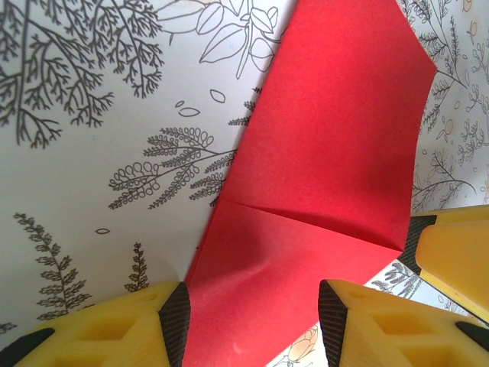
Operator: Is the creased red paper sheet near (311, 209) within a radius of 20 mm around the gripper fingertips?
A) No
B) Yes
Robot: A
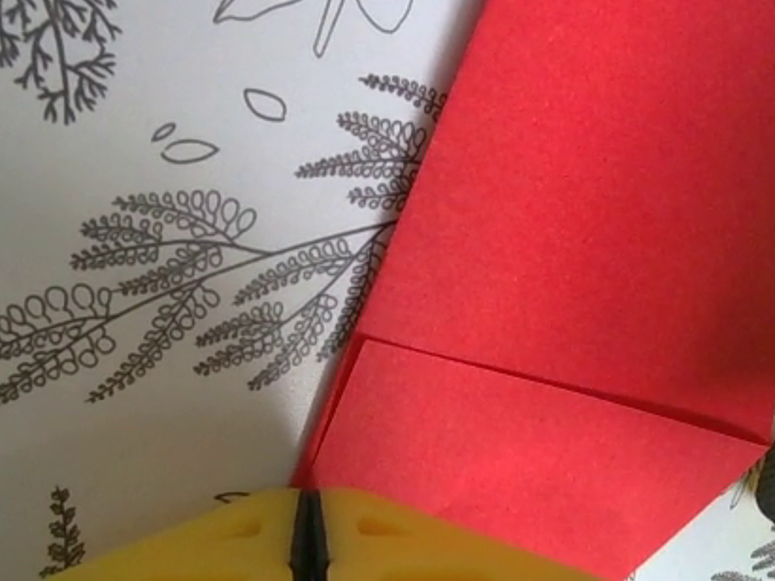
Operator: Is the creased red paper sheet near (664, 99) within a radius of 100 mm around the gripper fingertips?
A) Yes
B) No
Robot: A
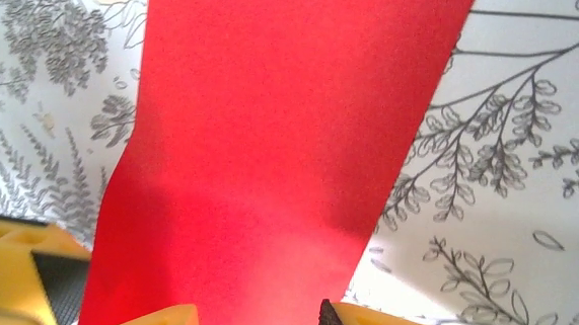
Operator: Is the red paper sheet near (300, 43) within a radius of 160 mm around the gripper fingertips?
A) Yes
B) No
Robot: A
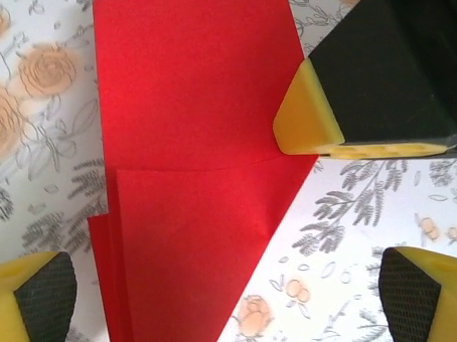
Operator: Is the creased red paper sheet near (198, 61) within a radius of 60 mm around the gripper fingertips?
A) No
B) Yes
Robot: A
